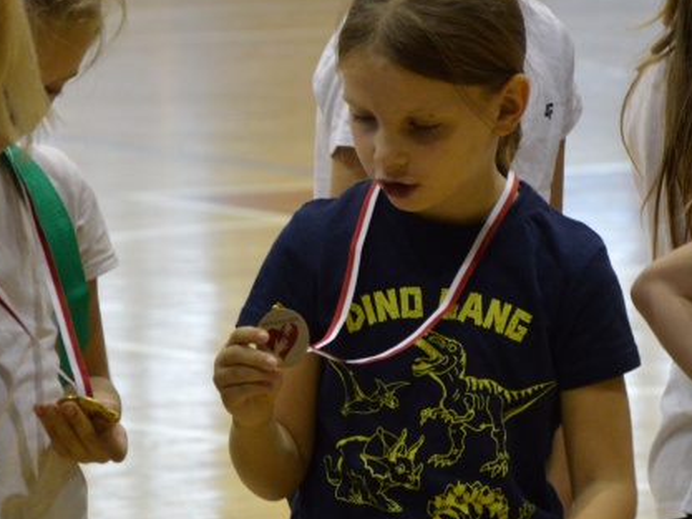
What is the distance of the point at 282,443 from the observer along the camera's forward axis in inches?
160

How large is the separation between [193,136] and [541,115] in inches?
466

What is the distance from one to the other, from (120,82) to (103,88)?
1.25 feet

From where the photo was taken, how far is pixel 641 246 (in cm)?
1228

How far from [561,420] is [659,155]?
2.07 ft

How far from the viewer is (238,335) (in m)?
3.76

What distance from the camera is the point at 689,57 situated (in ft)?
15.1

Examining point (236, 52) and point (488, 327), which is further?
point (236, 52)

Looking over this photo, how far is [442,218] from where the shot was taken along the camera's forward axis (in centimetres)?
416

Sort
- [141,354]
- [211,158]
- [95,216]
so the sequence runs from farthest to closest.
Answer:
1. [211,158]
2. [141,354]
3. [95,216]

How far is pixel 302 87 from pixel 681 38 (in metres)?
14.5

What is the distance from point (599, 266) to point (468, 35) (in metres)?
0.28

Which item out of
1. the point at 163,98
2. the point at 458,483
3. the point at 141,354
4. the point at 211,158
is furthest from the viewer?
the point at 163,98

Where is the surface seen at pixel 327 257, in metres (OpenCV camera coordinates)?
(-0.02, 0.00, 4.18)

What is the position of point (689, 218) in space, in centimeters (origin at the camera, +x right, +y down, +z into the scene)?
(38, -5, 456)

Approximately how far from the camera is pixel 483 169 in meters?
4.14

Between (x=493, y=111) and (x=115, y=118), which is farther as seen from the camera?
(x=115, y=118)

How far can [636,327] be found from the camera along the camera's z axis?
10.8 m

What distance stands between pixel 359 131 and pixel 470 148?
140mm

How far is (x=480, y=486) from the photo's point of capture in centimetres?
398

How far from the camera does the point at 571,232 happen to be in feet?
13.7

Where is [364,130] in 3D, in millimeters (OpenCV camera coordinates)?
(18, -131, 4125)

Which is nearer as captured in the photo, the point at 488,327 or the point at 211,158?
the point at 488,327
